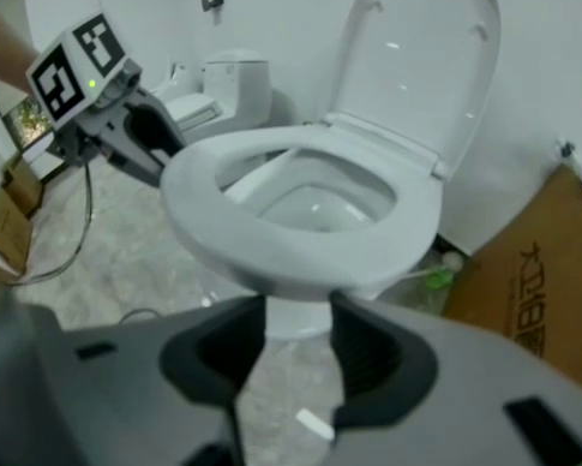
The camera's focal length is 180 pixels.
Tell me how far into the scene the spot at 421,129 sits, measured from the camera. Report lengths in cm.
about 33.7 centimetres

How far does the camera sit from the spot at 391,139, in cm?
about 37.7 centimetres

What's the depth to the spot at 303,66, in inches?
about 25.1 inches

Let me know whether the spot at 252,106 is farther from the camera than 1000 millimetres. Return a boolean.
false

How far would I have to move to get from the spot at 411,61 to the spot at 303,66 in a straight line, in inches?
about 23.2 inches

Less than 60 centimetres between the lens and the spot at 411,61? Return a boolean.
true

